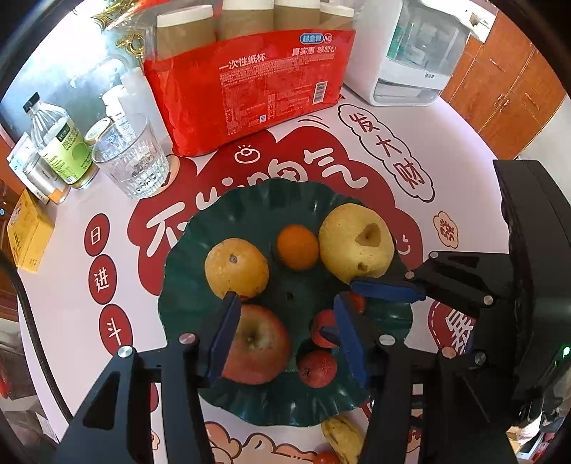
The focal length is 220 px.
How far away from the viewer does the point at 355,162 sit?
276mm

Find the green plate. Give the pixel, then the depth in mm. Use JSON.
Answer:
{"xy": [249, 207], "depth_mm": 216}

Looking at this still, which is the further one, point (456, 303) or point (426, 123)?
point (426, 123)

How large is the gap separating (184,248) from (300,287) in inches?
4.58

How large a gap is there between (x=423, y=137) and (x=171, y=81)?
408 mm

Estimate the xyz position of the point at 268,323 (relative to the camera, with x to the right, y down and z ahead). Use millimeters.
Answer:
(-11, 59, 150)

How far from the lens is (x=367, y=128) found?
1.006 feet

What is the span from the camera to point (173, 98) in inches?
6.59

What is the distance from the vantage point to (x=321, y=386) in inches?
6.11

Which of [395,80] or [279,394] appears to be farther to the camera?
[395,80]

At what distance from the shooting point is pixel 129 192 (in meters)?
0.226

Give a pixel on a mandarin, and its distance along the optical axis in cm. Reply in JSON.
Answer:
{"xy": [298, 246], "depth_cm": 17.9}

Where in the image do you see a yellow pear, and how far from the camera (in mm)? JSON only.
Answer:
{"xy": [355, 246], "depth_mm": 167}

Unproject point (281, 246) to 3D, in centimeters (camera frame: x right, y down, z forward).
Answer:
(-0.3, 0.4, 18.5)

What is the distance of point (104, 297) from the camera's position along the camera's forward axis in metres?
0.191

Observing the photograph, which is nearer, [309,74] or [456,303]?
[456,303]

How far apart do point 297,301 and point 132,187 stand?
0.780ft

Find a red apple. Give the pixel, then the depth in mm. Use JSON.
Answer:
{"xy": [257, 344], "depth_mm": 139}

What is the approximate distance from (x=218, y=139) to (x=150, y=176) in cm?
9.8

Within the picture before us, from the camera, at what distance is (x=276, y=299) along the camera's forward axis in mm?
199

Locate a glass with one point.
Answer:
(130, 164)

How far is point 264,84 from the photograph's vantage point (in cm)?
20.8
